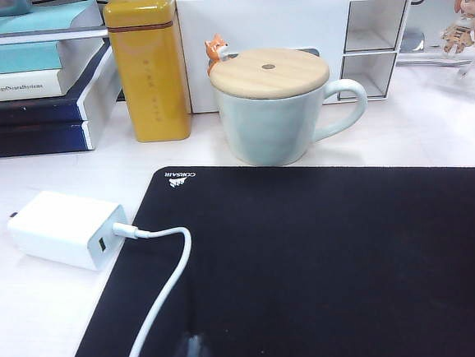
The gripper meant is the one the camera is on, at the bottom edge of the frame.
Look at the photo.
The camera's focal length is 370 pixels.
### Which direction and how far sideways to align the fingertips with the yellow tin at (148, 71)? Answer in a sentence.
Centering the tool tip on the yellow tin calls for a sideways translation of 0.074 m left.

### depth of the yellow tin
Answer in a sentence.
Measured from the camera, the yellow tin is 0.358 m away.

